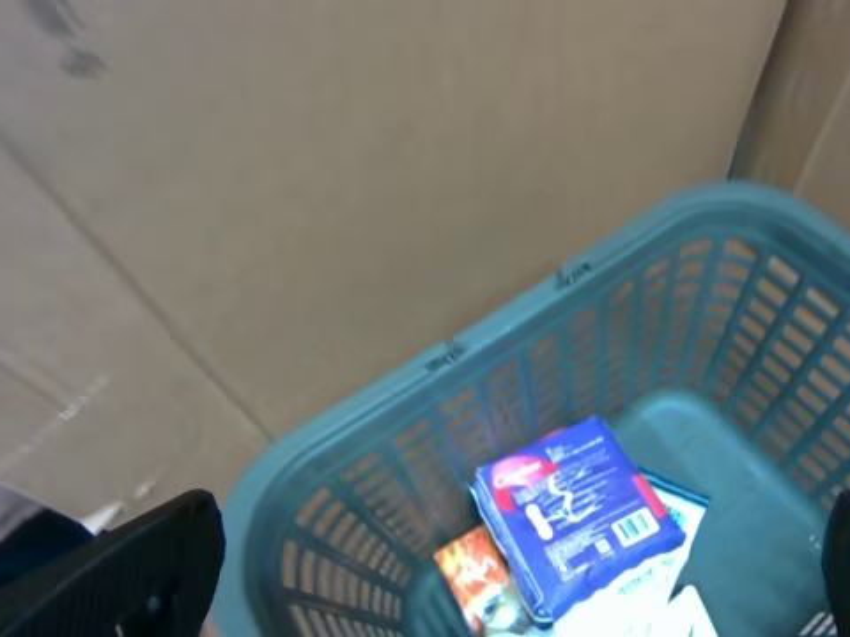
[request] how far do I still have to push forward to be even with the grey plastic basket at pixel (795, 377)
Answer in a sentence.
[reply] The forward distance from the fingertips along the approach axis to the grey plastic basket at pixel (795, 377) is 0.323 meters.
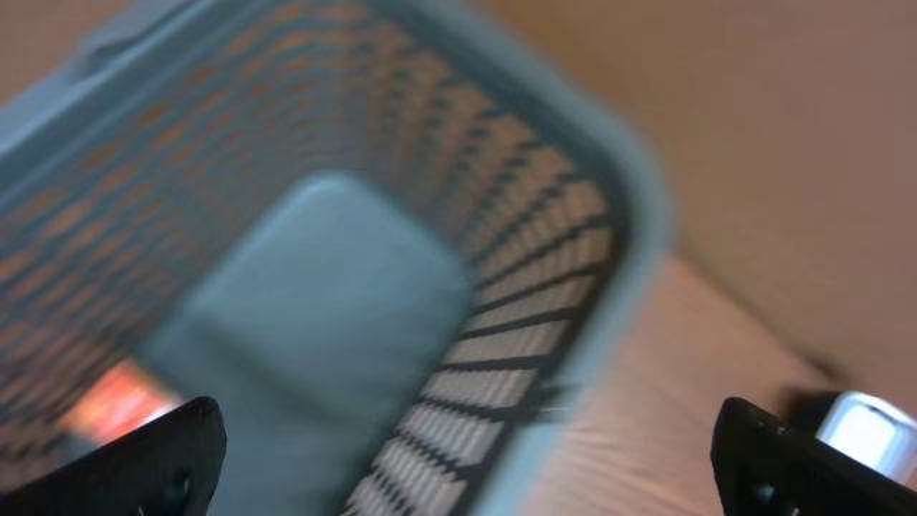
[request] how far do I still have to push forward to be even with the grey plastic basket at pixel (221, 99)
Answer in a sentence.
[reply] The forward distance from the fingertips along the approach axis to the grey plastic basket at pixel (221, 99) is 0.245 meters.
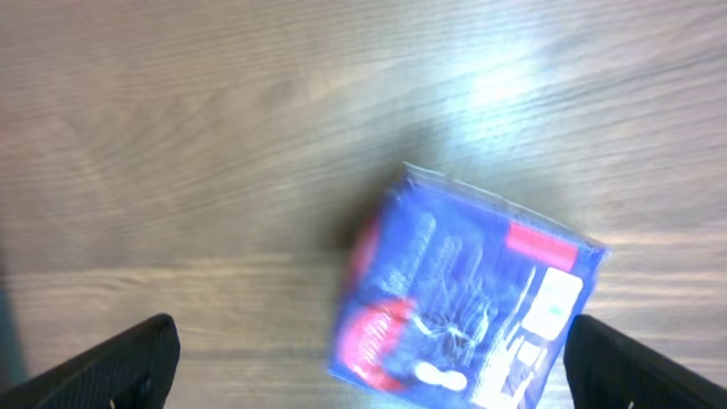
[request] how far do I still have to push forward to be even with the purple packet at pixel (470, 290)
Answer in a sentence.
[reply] The forward distance from the fingertips along the approach axis to the purple packet at pixel (470, 290) is 0.086 meters.
